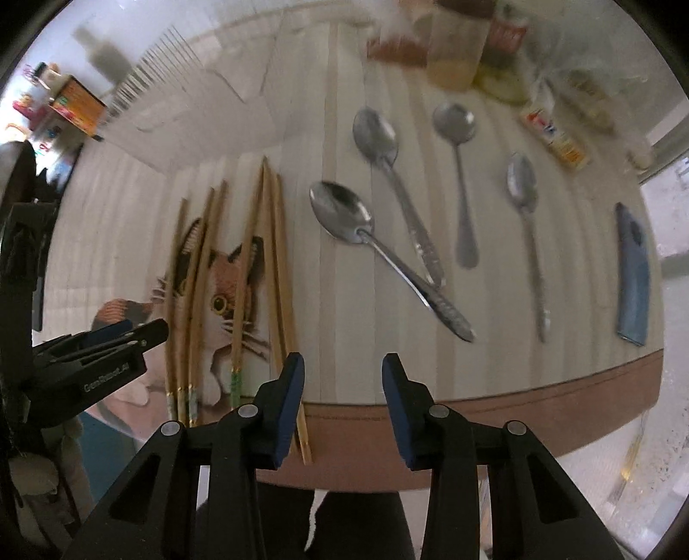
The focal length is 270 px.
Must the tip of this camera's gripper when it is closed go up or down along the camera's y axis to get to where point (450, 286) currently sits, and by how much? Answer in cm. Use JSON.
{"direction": "up", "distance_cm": 4.1}

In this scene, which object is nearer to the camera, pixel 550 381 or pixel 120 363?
pixel 120 363

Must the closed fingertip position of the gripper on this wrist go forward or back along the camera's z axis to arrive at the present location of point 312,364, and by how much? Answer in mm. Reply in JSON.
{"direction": "forward", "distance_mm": 56}

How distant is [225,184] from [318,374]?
0.18 meters

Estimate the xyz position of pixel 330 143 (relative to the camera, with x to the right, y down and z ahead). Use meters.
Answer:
(-0.013, -0.130, 0.205)

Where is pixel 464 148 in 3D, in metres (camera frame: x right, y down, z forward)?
(0.106, -0.128, 0.194)

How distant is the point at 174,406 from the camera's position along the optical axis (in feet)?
0.62

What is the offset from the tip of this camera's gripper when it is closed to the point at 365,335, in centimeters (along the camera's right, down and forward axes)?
(1.3, -0.7, 5.6)

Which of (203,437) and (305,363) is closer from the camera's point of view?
(203,437)

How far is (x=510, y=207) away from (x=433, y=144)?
0.280ft

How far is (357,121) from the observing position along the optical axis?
19.2cm

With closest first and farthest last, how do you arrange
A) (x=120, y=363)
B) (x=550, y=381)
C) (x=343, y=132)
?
(x=120, y=363) → (x=550, y=381) → (x=343, y=132)

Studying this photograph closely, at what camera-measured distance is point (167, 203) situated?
21.6 cm

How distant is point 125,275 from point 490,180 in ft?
1.21

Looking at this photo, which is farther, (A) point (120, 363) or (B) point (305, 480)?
(B) point (305, 480)

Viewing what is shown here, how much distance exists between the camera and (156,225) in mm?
214

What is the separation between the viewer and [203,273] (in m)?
0.20

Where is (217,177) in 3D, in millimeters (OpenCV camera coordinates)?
(-119, -108, 212)

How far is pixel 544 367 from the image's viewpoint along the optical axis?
0.17 metres

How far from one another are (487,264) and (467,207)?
0.05 meters

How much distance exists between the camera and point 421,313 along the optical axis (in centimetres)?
18.3

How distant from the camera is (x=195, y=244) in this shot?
0.668ft

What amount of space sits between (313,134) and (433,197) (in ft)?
0.39

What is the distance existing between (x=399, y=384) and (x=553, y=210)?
22.3 cm

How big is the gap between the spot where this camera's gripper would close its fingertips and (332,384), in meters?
0.06

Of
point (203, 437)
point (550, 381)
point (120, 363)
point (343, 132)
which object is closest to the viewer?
point (203, 437)

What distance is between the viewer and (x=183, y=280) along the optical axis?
0.20 metres
